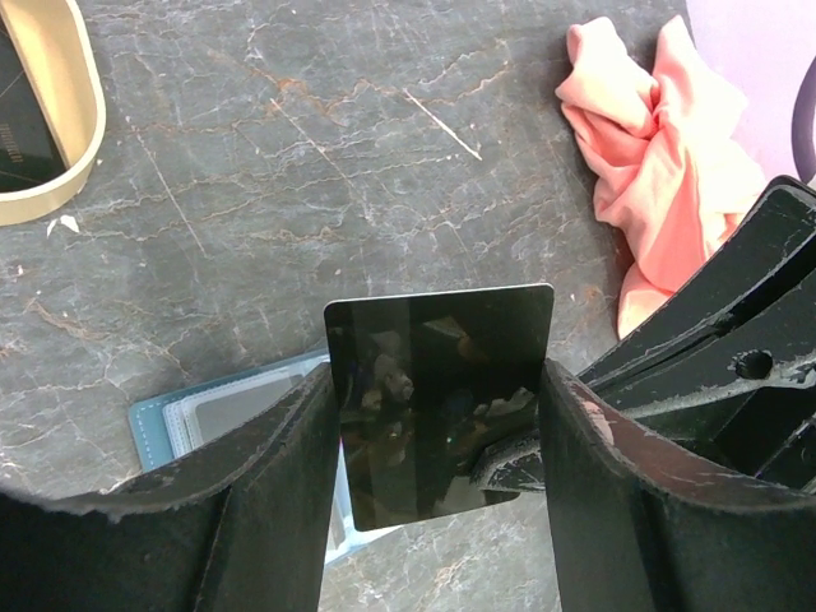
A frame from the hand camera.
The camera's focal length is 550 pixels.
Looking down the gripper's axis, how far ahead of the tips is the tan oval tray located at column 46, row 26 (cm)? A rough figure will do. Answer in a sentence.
Moving straight along its axis, the tool tip reaches the level of the tan oval tray after 15 centimetres.
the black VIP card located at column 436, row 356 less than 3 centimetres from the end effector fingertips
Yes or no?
Yes.
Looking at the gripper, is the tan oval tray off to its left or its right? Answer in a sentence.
With respect to the fingers, the tan oval tray is located on the left.
